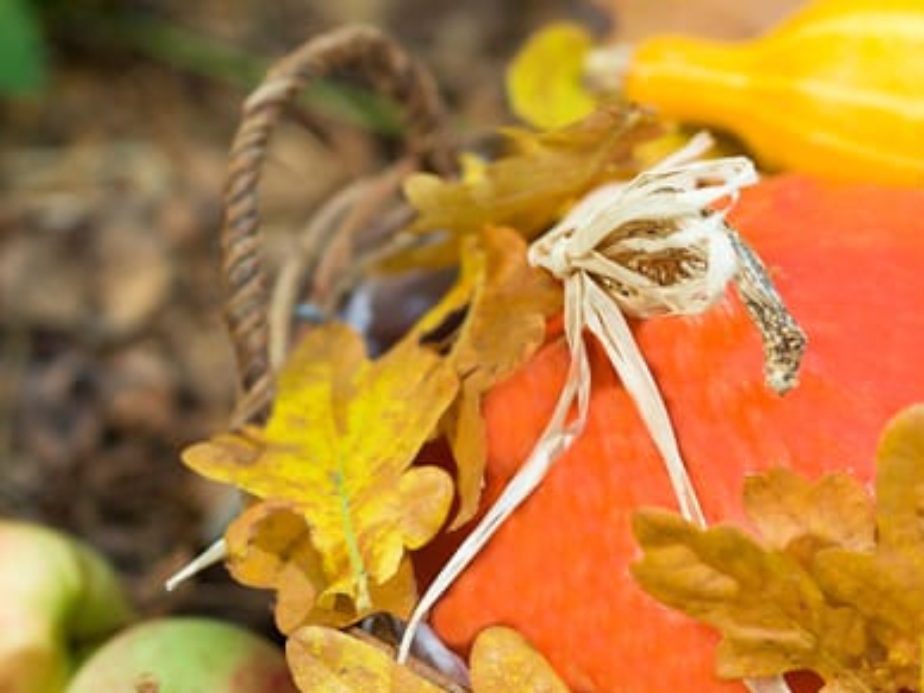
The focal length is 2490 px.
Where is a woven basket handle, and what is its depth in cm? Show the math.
Location: (251, 165)
Edge pixels: (236, 422), (375, 32)
Apparent size = sqrt((375 - 236)**2 + (422 - 32)**2) = 414 px
True size ~ 12.0 cm
Distance = focal length * true size / apparent size = 2490 * 12.0 / 414 = 72.2 cm
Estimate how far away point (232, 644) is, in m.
0.747
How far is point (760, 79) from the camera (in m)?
0.786
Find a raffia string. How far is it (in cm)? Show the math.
Location: (644, 282)
Edge pixels: (406, 658), (701, 134)
Apparent size = sqrt((701 - 406)**2 + (658 - 134)**2) = 601 px
True size ~ 15.3 cm
Distance = focal length * true size / apparent size = 2490 * 15.3 / 601 = 63.4 cm
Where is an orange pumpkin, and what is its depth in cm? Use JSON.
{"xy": [856, 377], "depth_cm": 63.7}
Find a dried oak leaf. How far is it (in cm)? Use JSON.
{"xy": [858, 572], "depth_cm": 57.8}
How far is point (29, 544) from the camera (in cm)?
77.4
